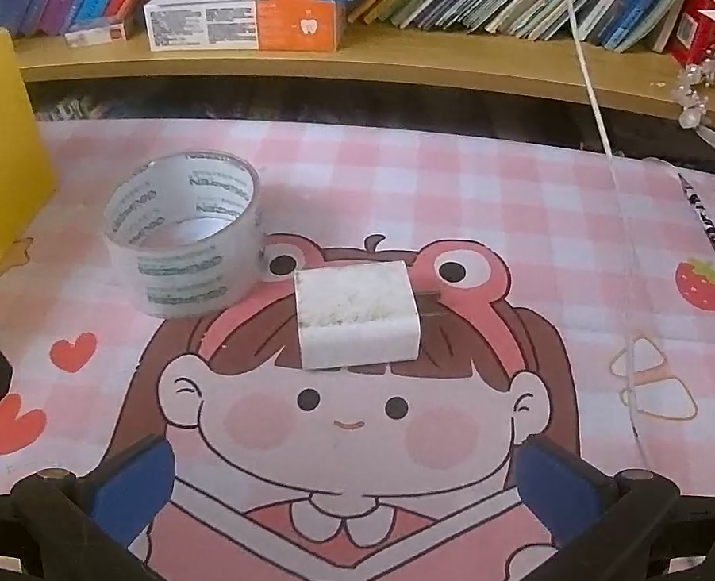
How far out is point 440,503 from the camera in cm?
21.3

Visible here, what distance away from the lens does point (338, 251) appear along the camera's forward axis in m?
0.312

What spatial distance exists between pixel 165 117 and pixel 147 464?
45.9 cm

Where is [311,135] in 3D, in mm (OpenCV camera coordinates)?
(-31, -105, 390)

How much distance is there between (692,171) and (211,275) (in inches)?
13.28

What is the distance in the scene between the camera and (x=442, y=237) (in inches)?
12.53

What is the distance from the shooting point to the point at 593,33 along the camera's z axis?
0.419 meters

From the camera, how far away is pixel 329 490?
8.57 inches

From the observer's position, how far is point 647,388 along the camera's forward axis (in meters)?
0.248

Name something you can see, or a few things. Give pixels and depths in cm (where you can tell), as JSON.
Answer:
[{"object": "white charger", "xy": [359, 313], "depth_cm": 24.5}, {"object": "tape roll", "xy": [184, 241]}, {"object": "pink mat", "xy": [521, 186], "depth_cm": 35.2}]

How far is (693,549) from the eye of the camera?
0.069 meters

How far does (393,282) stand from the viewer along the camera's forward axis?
0.256 metres

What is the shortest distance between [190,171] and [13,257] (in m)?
0.123

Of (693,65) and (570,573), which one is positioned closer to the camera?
(570,573)

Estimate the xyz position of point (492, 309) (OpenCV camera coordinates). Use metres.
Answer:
(0.065, 0.009, 0.282)

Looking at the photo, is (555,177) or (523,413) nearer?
(523,413)

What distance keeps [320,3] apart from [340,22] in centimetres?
2.3

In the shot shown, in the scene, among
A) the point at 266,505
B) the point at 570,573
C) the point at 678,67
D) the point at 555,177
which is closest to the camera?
the point at 570,573
